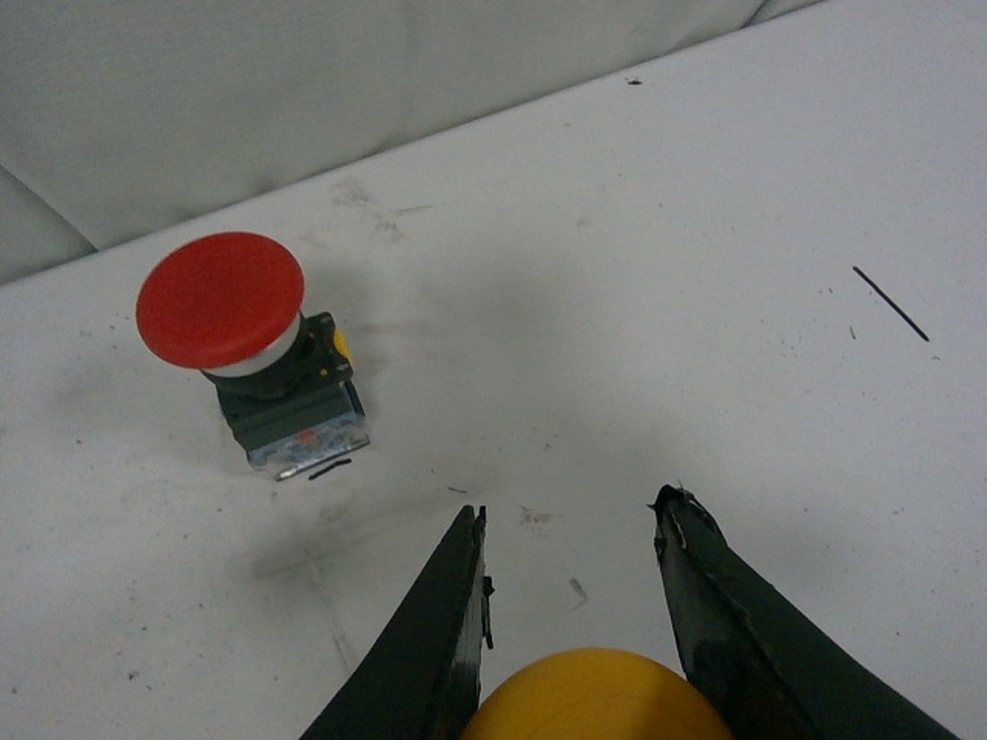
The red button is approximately 1.5 inches in width.
